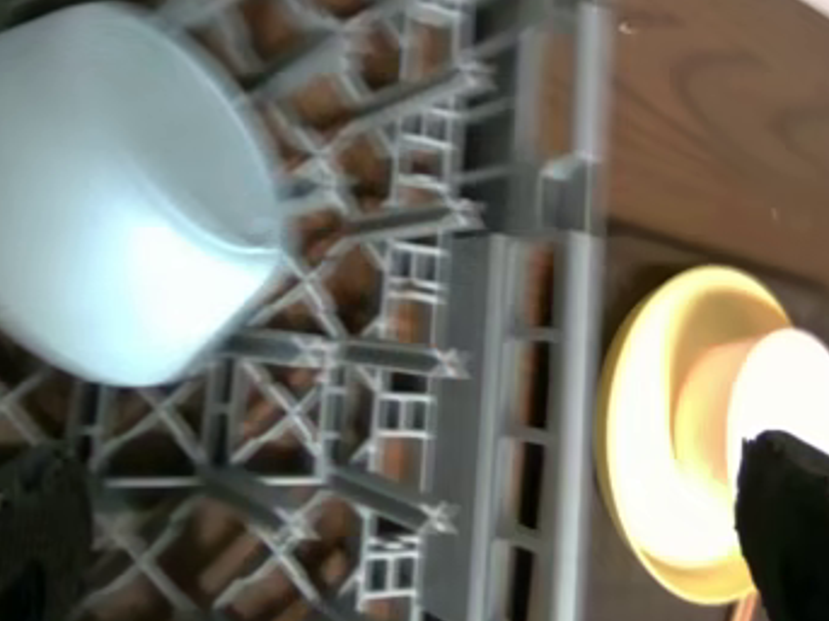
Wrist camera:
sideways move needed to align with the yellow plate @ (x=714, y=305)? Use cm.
18.4 cm to the right
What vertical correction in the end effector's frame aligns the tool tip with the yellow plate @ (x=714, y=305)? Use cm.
19.0 cm down
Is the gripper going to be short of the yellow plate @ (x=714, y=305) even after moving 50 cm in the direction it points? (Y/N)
N
